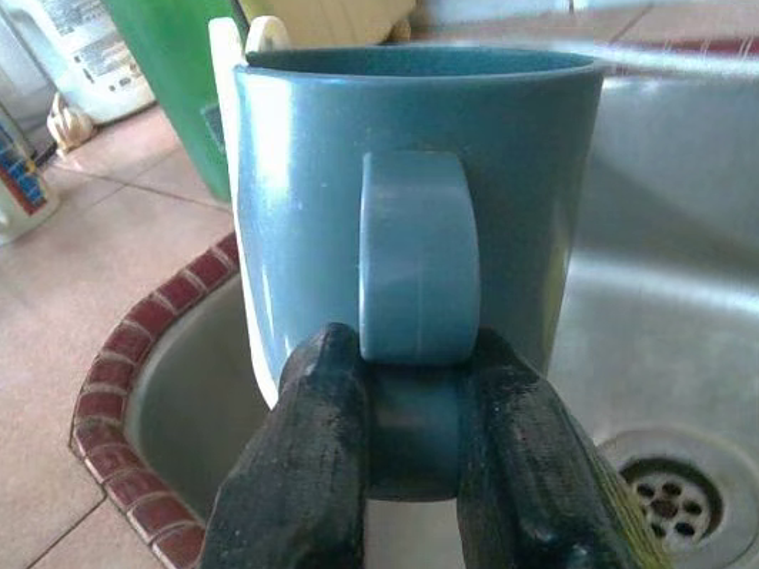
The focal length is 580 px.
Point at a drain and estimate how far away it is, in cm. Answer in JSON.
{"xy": [699, 494], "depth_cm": 29.4}
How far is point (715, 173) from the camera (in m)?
0.311
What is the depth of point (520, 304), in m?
0.113
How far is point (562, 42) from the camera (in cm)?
35.6
